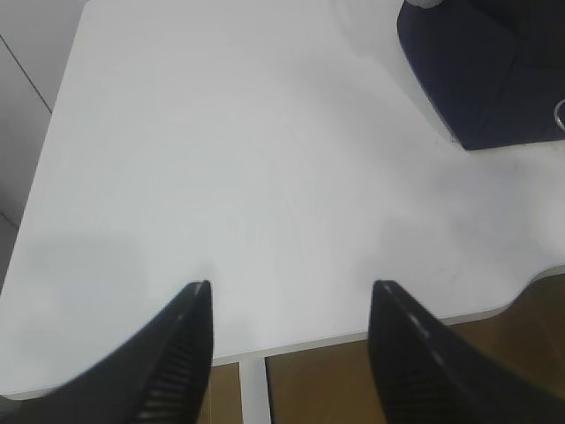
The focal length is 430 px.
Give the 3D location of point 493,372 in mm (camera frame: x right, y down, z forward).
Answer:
(36, 30, 75)

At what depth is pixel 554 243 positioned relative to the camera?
1.185 feet

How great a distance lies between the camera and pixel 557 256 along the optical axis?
0.35 metres

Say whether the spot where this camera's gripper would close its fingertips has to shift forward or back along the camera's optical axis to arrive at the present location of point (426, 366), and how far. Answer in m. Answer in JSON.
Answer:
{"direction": "back", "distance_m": 0.042}

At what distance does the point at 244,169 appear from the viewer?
447 mm

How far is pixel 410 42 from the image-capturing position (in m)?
0.49

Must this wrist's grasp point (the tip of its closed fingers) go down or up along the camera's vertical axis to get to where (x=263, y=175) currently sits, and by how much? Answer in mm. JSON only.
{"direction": "up", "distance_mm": 54}

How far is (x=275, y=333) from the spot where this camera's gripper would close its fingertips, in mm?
232

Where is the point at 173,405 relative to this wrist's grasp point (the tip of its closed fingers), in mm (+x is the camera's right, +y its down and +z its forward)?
(-24, 9, -35)

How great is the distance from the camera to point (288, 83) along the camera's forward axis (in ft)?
1.72

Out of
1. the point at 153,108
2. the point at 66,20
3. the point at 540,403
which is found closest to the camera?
the point at 540,403

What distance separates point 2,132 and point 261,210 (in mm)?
592

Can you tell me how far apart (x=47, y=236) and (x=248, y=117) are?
23.7 centimetres

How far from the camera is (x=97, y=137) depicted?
496 millimetres

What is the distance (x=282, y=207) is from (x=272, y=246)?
4.3cm

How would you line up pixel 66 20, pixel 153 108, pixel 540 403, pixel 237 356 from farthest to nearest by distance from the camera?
1. pixel 66 20
2. pixel 153 108
3. pixel 237 356
4. pixel 540 403

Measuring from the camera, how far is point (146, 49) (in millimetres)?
594

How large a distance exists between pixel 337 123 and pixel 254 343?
0.25 metres

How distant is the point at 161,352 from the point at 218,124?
42.7 centimetres

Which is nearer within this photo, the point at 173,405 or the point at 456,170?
the point at 173,405

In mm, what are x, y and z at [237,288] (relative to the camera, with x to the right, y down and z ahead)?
(-38, 76, 366)

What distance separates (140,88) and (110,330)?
12.24 inches

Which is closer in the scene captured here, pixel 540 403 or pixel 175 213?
pixel 540 403

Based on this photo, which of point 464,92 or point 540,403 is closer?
point 540,403

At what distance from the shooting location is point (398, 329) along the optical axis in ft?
0.31

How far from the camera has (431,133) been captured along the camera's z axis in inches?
17.76

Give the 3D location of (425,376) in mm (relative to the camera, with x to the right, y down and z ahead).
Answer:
(26, 32, 79)
